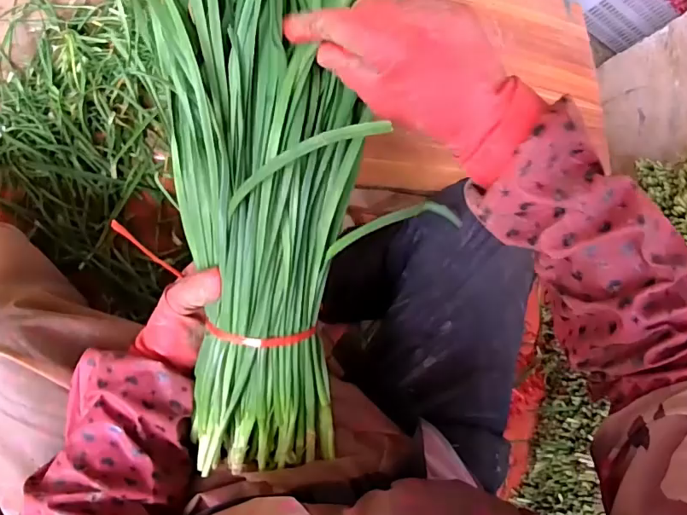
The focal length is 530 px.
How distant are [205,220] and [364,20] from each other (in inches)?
6.76

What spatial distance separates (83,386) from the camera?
37.1 centimetres

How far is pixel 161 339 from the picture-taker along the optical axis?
0.387 m

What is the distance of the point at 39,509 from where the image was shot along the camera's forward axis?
0.992 feet

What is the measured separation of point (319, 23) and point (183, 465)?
0.349m

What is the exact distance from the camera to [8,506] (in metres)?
0.356

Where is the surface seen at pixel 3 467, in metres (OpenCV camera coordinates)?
(-0.280, 0.182, 0.346)

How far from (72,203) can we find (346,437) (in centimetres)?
58.8

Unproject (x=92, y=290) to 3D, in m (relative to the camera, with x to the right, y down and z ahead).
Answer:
(-0.400, 0.057, 0.770)

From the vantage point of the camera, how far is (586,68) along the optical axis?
2.590 feet

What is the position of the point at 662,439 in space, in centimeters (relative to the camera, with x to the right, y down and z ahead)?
(18.4, 10.5, 24.7)

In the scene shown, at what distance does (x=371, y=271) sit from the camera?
2.111 ft

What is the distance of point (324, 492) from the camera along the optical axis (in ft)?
1.222

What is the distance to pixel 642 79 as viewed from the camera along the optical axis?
97.6 cm

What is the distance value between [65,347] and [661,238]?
17.92 inches

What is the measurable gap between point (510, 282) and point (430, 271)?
0.083m

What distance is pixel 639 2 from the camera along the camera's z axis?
985mm
